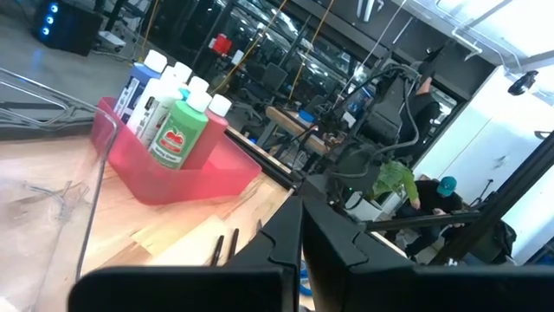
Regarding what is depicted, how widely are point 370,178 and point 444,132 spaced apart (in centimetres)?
448.0

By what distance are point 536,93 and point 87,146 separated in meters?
5.139

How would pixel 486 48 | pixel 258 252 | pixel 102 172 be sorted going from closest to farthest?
pixel 258 252
pixel 102 172
pixel 486 48

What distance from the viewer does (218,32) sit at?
4268 millimetres

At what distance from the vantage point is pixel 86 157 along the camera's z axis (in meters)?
0.389

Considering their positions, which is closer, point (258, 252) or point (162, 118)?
point (258, 252)

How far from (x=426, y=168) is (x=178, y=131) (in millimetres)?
4672

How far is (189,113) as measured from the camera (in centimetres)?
36.1

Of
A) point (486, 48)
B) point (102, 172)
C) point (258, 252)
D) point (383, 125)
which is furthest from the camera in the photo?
point (486, 48)

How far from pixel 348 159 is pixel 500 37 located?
4.509 meters

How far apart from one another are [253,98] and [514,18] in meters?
3.410

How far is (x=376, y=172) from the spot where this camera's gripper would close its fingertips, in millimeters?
404

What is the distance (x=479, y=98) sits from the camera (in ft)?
13.414

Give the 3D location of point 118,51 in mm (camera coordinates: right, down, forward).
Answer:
(-2286, -1518, 3949)

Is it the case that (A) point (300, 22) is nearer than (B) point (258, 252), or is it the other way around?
(B) point (258, 252)

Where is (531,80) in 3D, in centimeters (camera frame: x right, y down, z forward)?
(335.8, -104.1, 369.4)

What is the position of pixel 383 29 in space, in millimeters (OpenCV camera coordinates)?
(1553, -1913, 4120)

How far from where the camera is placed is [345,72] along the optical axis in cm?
416.4

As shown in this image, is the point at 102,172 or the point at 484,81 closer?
the point at 102,172

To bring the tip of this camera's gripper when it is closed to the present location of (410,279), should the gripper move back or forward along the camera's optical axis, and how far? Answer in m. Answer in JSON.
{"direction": "back", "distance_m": 0.073}

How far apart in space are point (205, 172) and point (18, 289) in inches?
9.44

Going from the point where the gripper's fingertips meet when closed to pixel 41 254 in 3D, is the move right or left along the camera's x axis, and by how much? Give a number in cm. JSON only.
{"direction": "left", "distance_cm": 21.9}

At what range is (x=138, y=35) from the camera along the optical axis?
4408 mm

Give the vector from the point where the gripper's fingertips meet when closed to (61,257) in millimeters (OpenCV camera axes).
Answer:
(-208, 71, 143)

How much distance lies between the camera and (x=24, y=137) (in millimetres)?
349

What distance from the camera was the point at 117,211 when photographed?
0.340 metres

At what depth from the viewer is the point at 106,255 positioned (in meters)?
0.281
